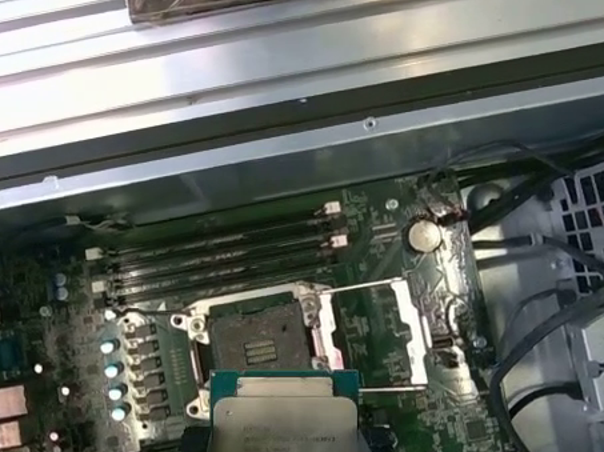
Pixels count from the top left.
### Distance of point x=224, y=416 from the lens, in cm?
~15.4 centimetres.

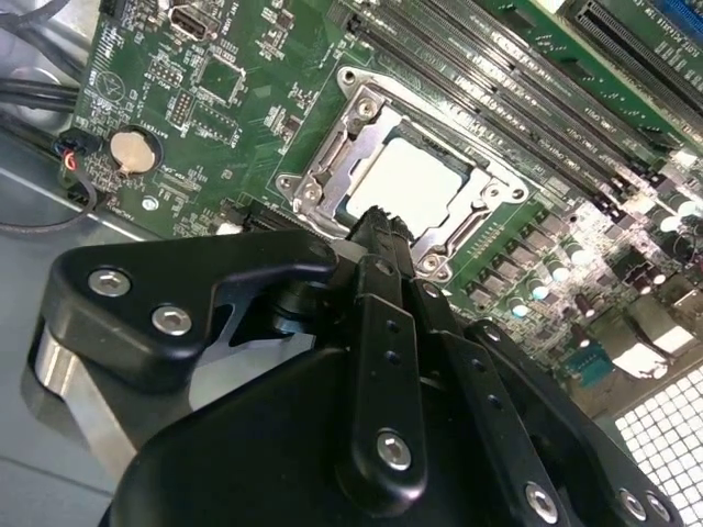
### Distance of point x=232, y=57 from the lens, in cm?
~17.8 centimetres.

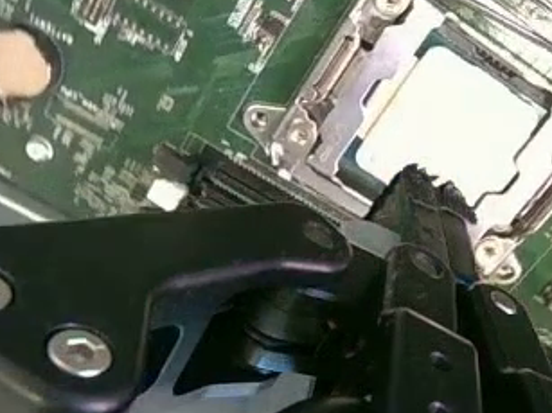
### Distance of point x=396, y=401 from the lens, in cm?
~7.8 centimetres.

